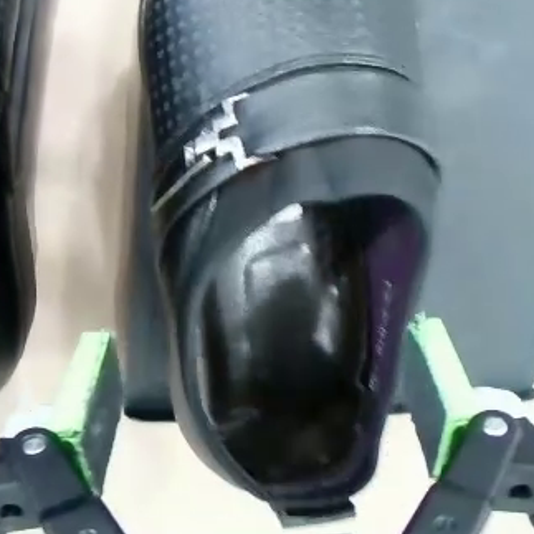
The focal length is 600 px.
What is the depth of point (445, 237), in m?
0.26
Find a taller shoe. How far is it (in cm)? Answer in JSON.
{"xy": [296, 174], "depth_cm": 14.4}
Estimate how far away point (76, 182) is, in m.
0.31
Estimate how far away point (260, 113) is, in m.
0.15
